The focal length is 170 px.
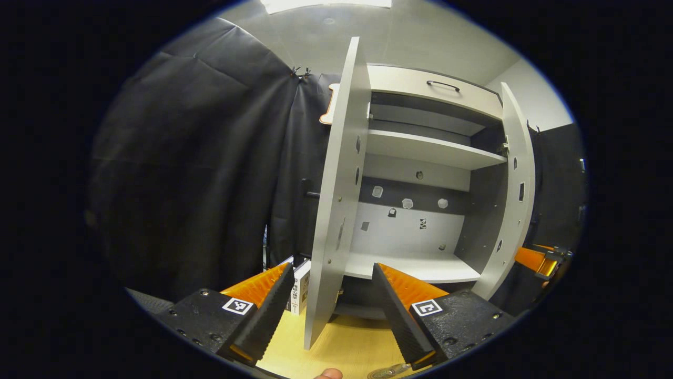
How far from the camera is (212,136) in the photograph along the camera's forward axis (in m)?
0.41

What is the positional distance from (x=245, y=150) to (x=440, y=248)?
0.94 metres

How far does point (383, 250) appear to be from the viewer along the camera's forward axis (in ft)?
2.10

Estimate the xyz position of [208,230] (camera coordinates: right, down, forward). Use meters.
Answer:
(-0.445, 0.148, 0.448)

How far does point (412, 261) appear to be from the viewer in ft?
1.73

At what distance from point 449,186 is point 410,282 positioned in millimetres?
664

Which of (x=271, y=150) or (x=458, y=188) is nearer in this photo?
(x=458, y=188)

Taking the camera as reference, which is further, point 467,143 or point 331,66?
point 331,66

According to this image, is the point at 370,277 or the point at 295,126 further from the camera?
the point at 295,126

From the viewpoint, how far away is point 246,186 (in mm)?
625

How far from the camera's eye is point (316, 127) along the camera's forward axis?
0.88 metres

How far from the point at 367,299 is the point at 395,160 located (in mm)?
641

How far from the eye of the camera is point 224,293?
0.07m

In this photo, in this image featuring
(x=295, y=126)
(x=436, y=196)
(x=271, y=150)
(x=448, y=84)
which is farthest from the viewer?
(x=295, y=126)

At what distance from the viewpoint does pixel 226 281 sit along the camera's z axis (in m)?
0.50

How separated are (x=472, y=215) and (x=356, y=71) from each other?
2.250 feet

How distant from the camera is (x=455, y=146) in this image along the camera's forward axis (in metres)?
0.39

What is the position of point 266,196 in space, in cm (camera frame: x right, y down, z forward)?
(-33.2, 2.0, 75.0)

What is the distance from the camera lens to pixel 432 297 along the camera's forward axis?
2.91 inches

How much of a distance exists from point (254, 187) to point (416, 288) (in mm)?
716

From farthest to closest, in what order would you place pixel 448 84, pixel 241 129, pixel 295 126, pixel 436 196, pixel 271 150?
1. pixel 295 126
2. pixel 271 150
3. pixel 436 196
4. pixel 241 129
5. pixel 448 84

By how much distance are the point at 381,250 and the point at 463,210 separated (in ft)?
1.35

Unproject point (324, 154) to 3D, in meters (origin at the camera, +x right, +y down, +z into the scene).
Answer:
(-0.067, -0.232, 0.873)
